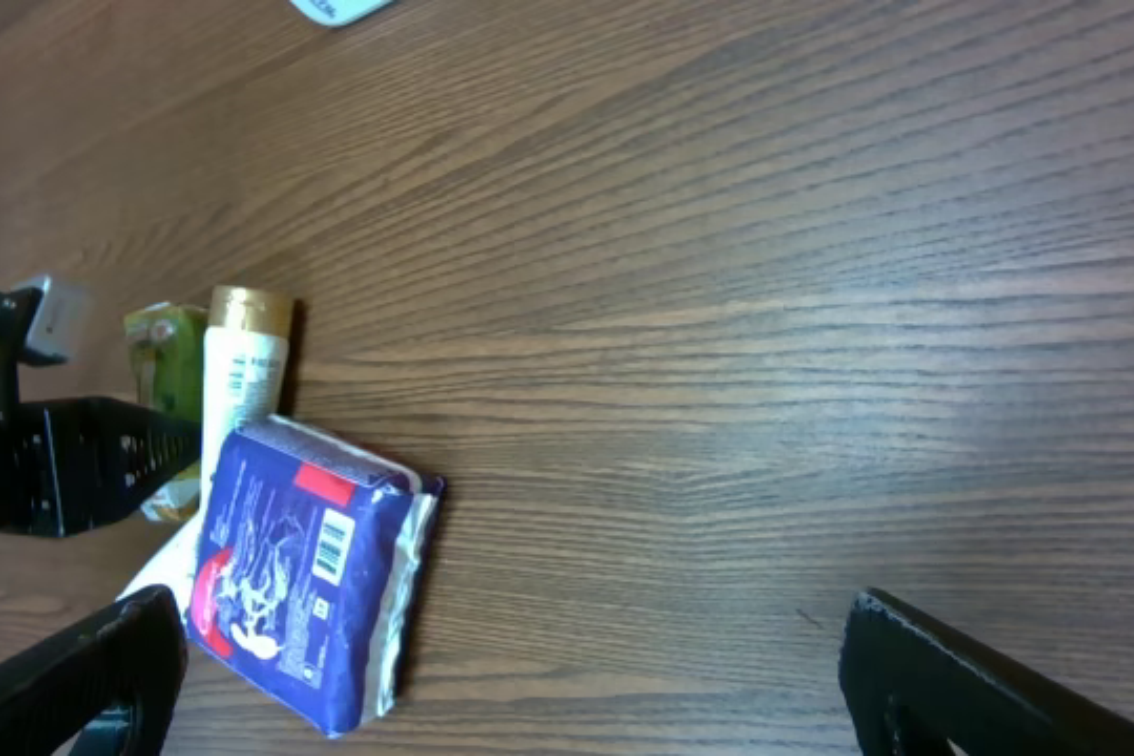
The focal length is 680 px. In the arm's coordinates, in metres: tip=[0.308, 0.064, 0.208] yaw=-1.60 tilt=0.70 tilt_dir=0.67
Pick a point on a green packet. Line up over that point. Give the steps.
Green packet: at (166, 326)
Going straight down, the gripper lands at: (756, 497)
Gap right in the image ≈ -0.345 m
Gap up in the image ≈ 0.093 m
Image right, in the arm's axes = (cos(yaw), sin(yaw)) = (cos(-1.60), sin(-1.60)) = (-0.029, -1.000)
Image up, in the arm's axes = (-sin(yaw), cos(yaw)) = (1.000, -0.029)
Move = gap right × image right + gap up × image up = -0.345 × (-0.029, -1.000) + 0.093 × (1.000, -0.029) = (0.103, 0.342) m
New position = tip + move = (0.308, 0.064) + (0.103, 0.342) = (0.411, 0.406) m
Length of the move = √(0.103² + 0.342²) = 0.357 m
Lined up before the move (within 0.02 m)? 0.357 ≥ 0.02, so no
